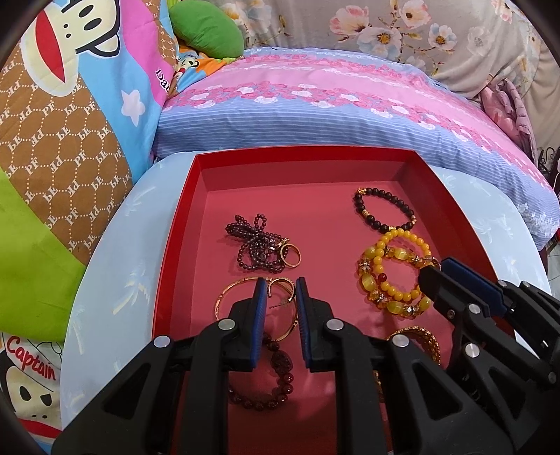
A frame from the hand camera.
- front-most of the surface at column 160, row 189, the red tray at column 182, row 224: red tray at column 182, row 224
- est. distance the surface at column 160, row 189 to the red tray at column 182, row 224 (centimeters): 11.7
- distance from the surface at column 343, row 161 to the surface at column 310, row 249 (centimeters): 10.1
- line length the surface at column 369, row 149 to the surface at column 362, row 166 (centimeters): 2.2
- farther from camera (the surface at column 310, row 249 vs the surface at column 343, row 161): surface at column 343, row 161
